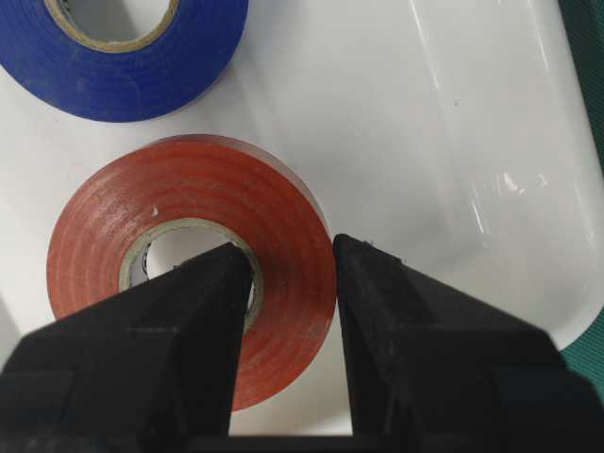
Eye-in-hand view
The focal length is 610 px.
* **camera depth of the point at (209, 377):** 4 inches
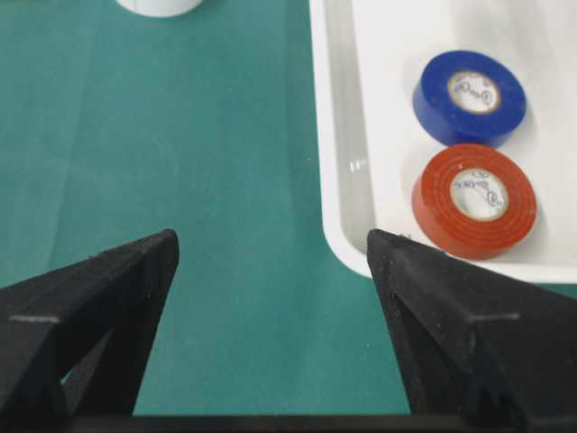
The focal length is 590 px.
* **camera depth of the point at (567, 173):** 16 inches
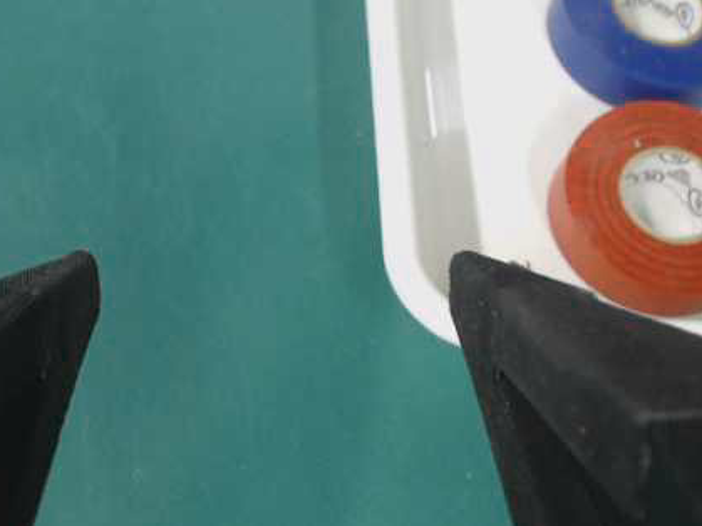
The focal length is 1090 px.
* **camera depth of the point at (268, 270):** 14 inches
